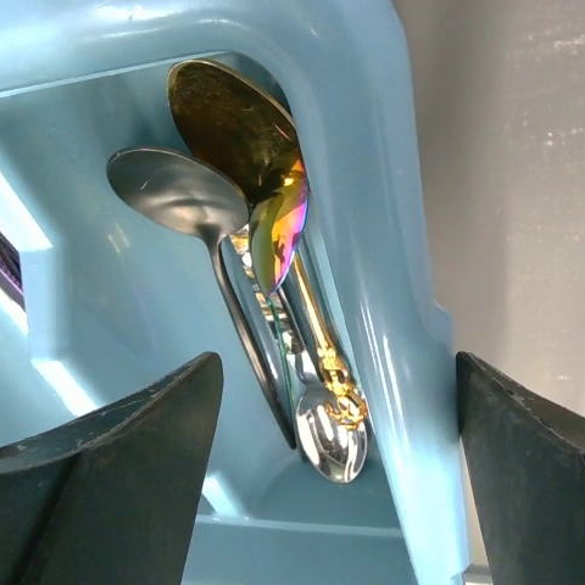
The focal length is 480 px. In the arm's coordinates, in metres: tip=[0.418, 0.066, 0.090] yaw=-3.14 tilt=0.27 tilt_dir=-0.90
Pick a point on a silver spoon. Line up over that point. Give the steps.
Silver spoon: at (179, 191)
Where the gripper would land: (366, 243)
Gap right in the picture ≈ -0.063 m
Gap up in the picture ≈ 0.033 m
Picture right, in the arm's axes = (cos(yaw), sin(yaw)) = (cos(-3.14), sin(-3.14)) = (-1.000, -0.002)
Picture up, in the arm's axes = (-sin(yaw), cos(yaw)) = (0.002, -1.000)
Move = gap right * picture right + gap up * picture up = -0.063 * (-1.000, -0.002) + 0.033 * (0.002, -1.000) = (0.063, -0.033) m
Goal = tip + move = (0.418, 0.066) + (0.063, -0.033) = (0.481, 0.033) m
Distance to move = sqrt(0.063^2 + (-0.033)^2) = 0.071 m
Lined up to begin with (within 0.02 m)? 0.071 >= 0.02, so no
